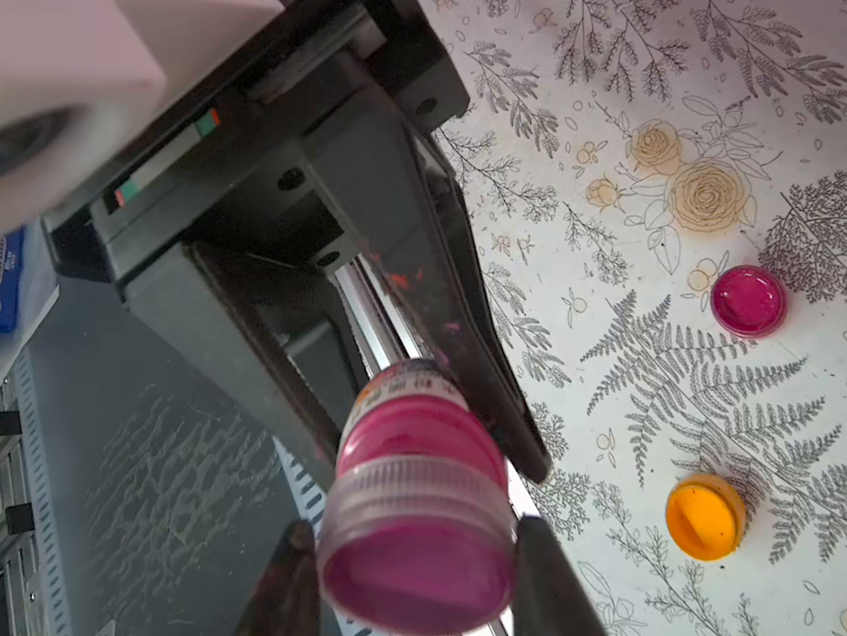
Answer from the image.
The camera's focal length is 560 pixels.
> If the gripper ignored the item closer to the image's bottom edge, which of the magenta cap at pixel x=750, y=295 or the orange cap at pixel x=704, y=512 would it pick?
the magenta cap
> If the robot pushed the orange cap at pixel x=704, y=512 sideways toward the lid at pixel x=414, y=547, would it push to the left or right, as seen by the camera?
left
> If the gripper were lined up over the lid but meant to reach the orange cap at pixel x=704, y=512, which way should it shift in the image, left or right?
right
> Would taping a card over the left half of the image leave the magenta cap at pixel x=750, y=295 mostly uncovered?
yes
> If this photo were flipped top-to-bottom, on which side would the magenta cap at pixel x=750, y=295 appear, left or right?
right
